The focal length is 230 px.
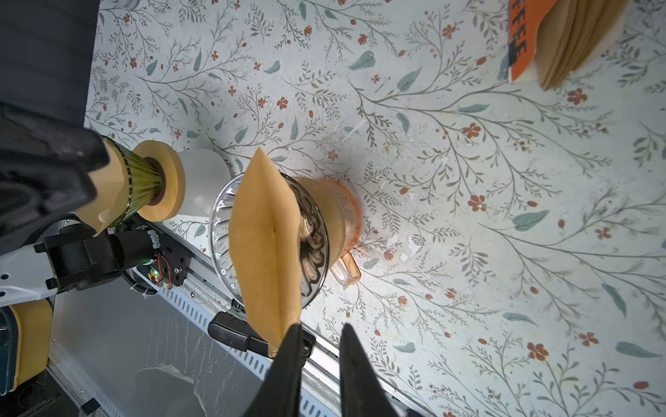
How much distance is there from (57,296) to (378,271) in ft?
2.723

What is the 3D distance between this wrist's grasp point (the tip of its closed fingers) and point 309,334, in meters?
0.293

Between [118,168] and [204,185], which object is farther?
[204,185]

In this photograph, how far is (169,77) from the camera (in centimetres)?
40.9

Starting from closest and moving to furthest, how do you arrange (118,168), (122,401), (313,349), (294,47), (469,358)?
(118,168)
(469,358)
(294,47)
(313,349)
(122,401)

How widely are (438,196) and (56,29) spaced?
0.739 metres

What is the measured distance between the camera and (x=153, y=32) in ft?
1.356

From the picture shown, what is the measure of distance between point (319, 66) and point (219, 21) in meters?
0.187

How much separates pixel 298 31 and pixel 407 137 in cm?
20.2

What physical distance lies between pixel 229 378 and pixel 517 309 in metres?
0.449

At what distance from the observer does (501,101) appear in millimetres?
248

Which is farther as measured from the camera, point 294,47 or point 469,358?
point 294,47

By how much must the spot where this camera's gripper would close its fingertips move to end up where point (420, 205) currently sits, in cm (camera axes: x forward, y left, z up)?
(19.0, -12.2, 4.8)

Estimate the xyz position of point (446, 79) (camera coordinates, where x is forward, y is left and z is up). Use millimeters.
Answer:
(264, -141, 131)

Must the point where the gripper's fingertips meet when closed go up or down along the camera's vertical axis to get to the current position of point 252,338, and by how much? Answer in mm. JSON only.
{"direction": "down", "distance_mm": 125}

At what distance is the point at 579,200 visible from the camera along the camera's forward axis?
0.233 meters

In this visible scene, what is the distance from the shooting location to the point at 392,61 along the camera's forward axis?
0.926 feet

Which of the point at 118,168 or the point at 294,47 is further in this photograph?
the point at 294,47

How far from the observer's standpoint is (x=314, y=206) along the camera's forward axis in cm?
16.9

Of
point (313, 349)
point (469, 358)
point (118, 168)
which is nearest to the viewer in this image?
point (118, 168)

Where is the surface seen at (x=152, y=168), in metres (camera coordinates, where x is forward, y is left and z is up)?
(0.287, 0.209, 0.040)

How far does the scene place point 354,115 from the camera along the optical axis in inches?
11.95

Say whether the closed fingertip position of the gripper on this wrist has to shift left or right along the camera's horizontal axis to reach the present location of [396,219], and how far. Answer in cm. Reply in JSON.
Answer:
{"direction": "right", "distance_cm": 9.5}

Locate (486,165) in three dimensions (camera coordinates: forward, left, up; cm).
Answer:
(25.7, -18.2, 3.9)

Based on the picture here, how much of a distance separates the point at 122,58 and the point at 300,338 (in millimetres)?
604

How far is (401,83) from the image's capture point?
28.1 cm

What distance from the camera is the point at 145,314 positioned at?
485 mm
